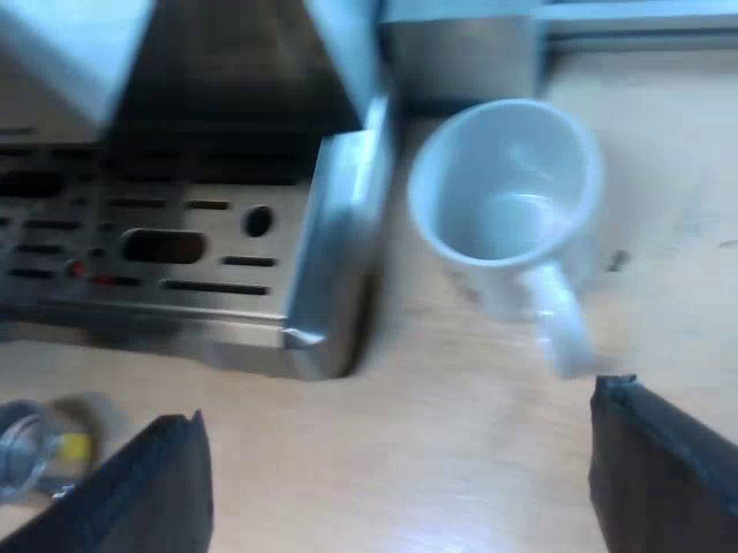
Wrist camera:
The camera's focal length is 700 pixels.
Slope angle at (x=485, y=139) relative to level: 84°
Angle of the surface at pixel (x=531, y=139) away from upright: 8°
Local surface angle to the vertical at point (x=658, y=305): 90°
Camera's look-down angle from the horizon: 64°
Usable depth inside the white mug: 82mm
